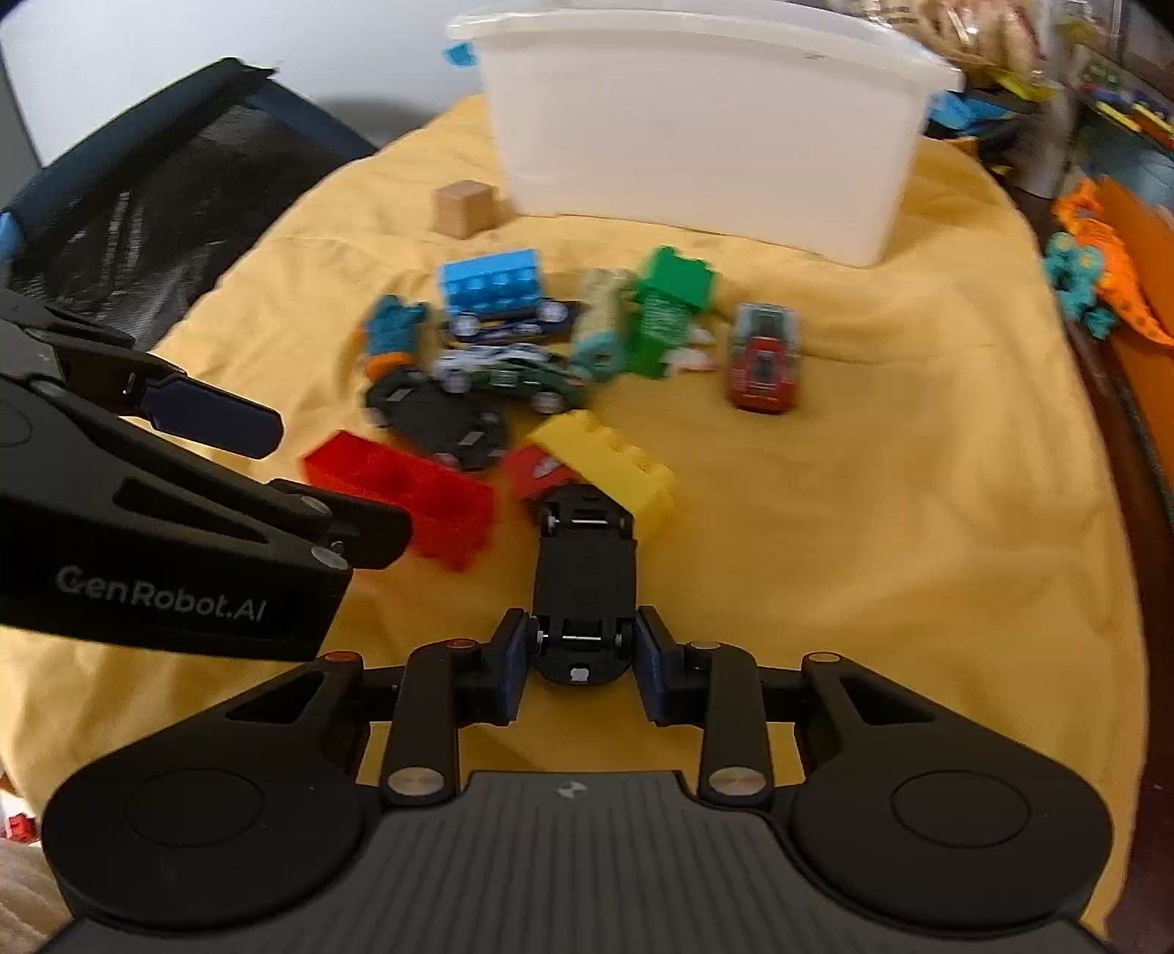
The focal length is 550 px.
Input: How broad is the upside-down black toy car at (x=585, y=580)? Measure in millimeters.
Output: 25mm
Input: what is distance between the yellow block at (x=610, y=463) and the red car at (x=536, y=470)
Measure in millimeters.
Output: 24mm
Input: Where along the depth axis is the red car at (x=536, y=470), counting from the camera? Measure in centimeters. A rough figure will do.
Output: 18cm
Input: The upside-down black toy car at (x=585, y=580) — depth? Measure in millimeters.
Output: 136mm
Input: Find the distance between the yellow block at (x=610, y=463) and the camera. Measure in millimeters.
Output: 172mm
